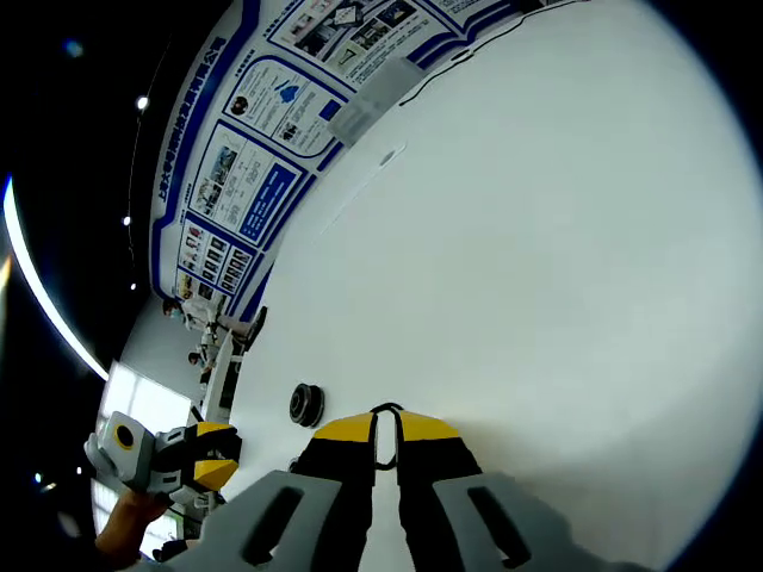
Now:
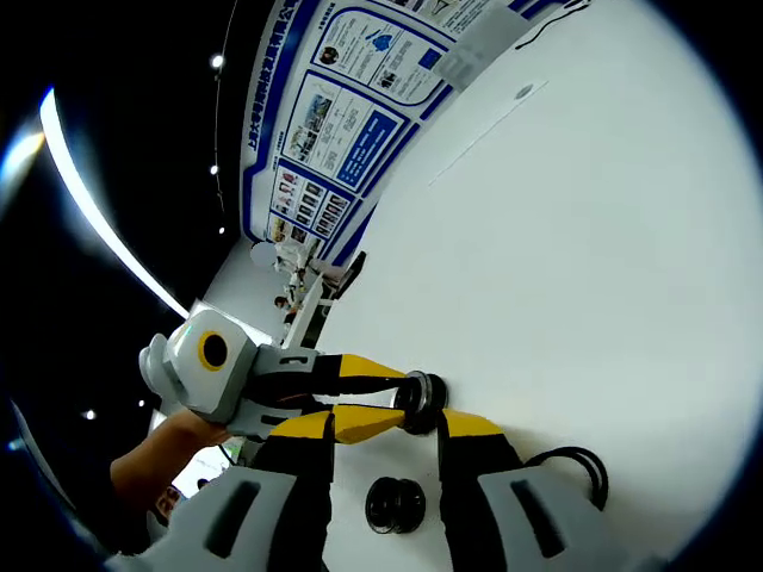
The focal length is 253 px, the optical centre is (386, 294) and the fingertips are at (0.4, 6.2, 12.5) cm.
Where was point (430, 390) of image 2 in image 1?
[311, 394]
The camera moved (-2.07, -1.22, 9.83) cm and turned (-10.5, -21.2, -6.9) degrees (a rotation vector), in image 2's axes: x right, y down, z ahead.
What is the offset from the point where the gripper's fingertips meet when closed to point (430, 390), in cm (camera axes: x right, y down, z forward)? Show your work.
Match in image 1: (311, 394)
Lens distortion: too large to triangulate
Depth by eye ≈ 14.7 cm
Right of the camera ≈ 2.8 cm
Down from the camera ≈ 6.0 cm
Offset = (right, down, depth) - fingertips = (2.8, 6.0, 14.7) - (0.4, 6.2, 12.5) = (2.4, -0.2, 2.2) cm
Is that point where the fingertips would close? no
